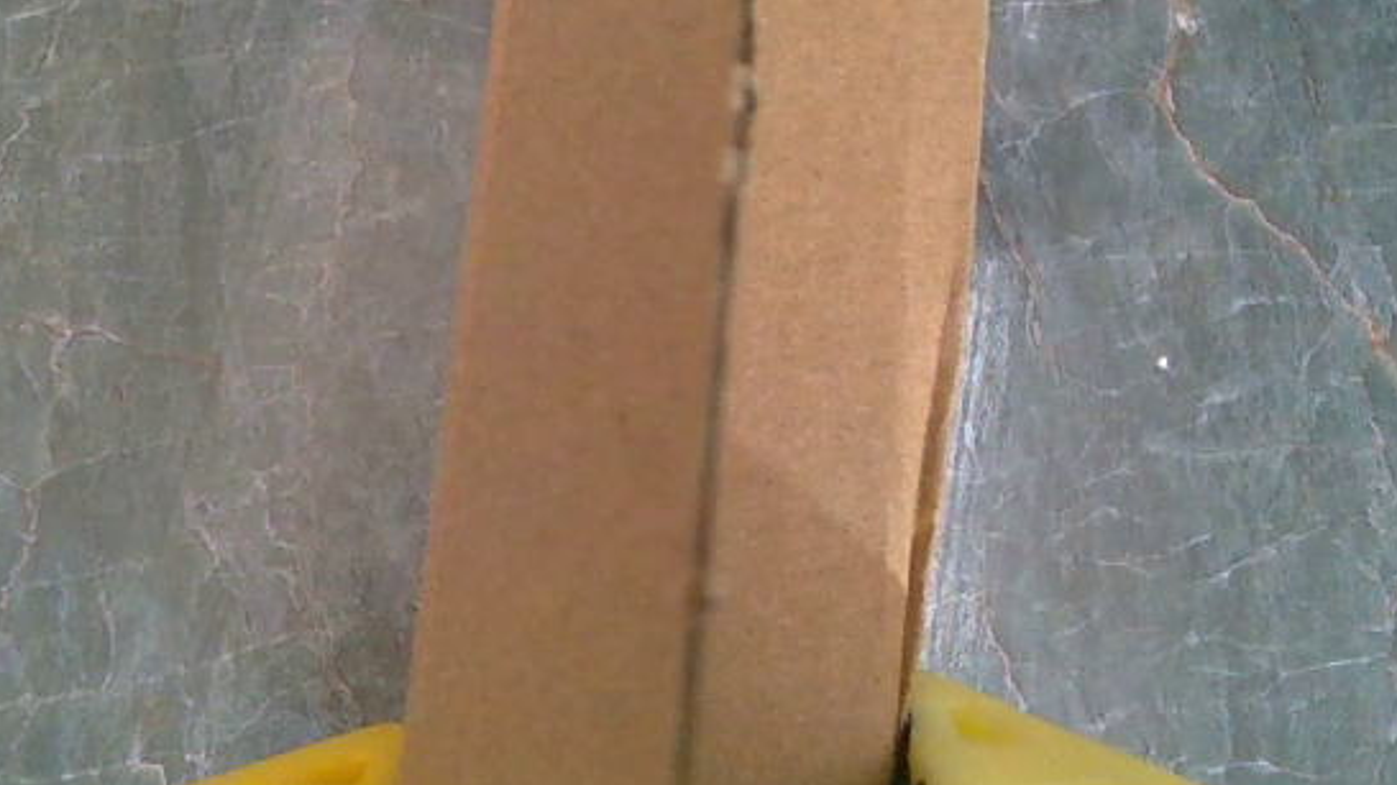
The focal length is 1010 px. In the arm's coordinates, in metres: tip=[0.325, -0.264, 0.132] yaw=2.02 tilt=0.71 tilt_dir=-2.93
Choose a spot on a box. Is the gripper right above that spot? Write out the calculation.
Box: at (686, 392)
Where the gripper would land: (634, 740)
Offset right in the image ~ -0.001 m
Offset up in the image ~ 0.028 m
Image right, in the arm's axes = (cos(yaw), sin(yaw)) = (cos(2.02), sin(2.02)) = (-0.434, 0.901)
Image up, in the arm's axes = (-sin(yaw), cos(yaw)) = (-0.901, -0.434)
Move = offset right * image right + offset up * image up = -0.001 * (-0.434, 0.901) + 0.028 * (-0.901, -0.434) = (-0.025, -0.013) m
Target = tip + move = (0.325, -0.264) + (-0.025, -0.013) = (0.300, -0.277) m
Distance to move = sqrt((-0.025)**2 + (-0.013)**2) = 0.028 m
Lined up (within 0.02 m)? 0.028 >= 0.02, so no
